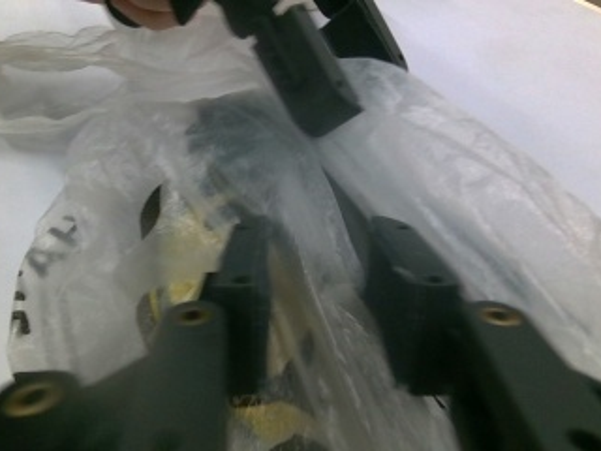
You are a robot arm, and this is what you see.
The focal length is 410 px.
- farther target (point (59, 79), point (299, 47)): point (59, 79)
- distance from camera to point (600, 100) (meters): 0.284
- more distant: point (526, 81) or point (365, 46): point (526, 81)
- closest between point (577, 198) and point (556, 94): point (577, 198)
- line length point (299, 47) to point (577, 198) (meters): 0.183
